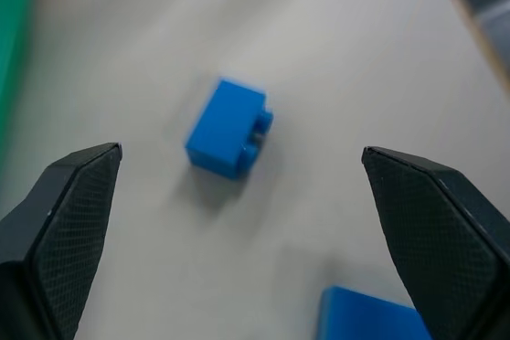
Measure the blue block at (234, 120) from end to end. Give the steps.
Physical size ≈ 3.5 cm
Edge pixels: (212, 171), (248, 88)
Size in pixels = √((248 - 212)² + (171 - 88)²) = 90 px
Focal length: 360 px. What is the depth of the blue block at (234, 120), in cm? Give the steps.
Depth = focal length × physical size / size in pixels = 360 × 3.5 / 90 = 14.0 cm
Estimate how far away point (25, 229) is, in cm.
6.1
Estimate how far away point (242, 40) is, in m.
0.17
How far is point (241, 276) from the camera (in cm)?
12.3
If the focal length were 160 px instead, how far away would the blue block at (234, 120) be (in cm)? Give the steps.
Depth = focal length × physical size / size in pixels = 160 × 3.5 / 90 = 6.2 cm
